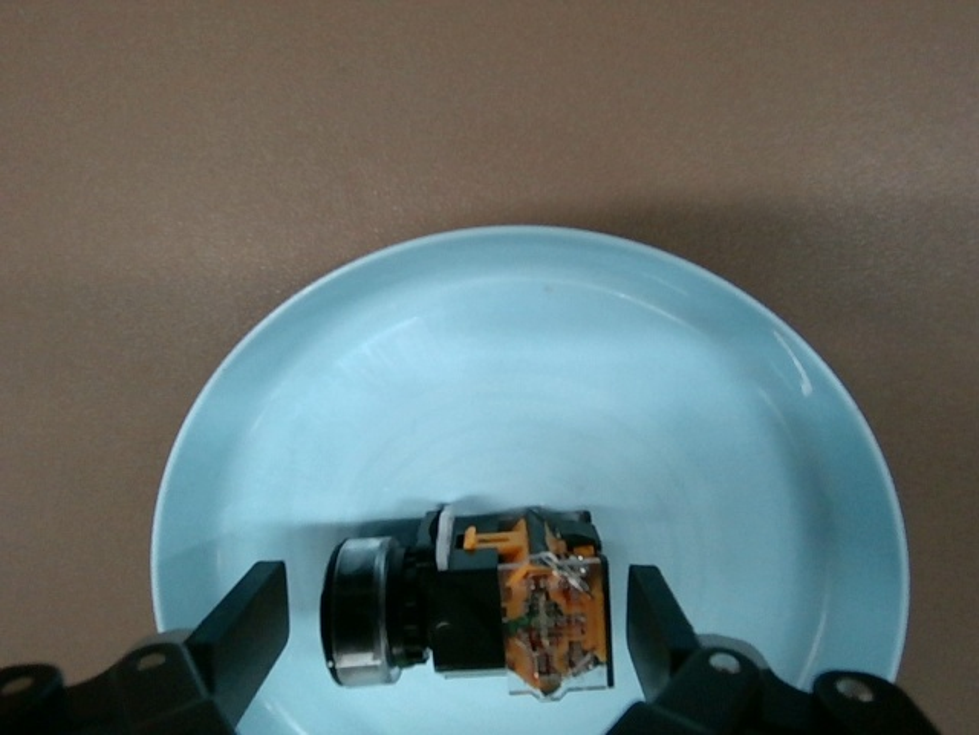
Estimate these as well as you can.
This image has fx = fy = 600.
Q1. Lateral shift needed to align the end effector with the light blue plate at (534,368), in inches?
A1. 0.8 inches to the right

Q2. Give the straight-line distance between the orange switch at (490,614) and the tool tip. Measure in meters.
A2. around 0.031 meters

